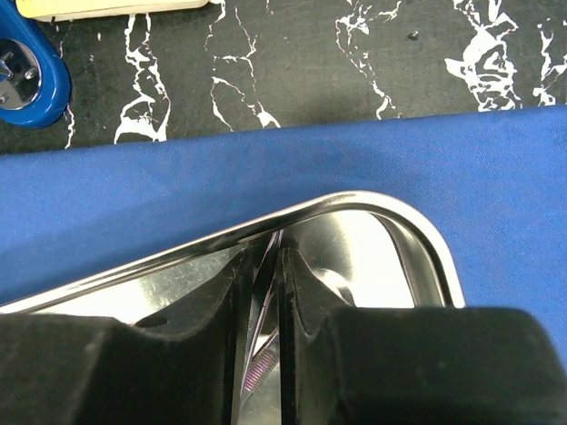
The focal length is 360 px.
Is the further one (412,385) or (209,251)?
(209,251)

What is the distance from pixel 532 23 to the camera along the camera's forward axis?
0.134 m

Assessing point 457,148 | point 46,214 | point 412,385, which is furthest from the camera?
point 46,214

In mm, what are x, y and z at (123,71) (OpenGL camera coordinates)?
(-69, 61, -153)

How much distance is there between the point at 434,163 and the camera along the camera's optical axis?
0.445 ft

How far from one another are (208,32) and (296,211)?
0.084 metres

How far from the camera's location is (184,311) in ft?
0.259

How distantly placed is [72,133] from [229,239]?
0.297 ft

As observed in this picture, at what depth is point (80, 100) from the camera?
156mm

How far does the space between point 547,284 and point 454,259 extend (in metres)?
0.038

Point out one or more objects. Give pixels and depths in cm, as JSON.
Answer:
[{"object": "slim steel instrument", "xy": [259, 357], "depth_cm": 15.2}]

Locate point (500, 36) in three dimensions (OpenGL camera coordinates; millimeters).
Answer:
(83, 67, -135)

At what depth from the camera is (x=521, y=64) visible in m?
0.136

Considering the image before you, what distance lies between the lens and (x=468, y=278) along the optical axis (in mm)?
143

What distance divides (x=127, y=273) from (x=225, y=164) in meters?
0.060

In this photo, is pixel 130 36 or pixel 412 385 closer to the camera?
pixel 412 385

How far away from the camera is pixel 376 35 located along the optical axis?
0.460 feet

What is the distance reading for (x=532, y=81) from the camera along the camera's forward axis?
0.136 meters
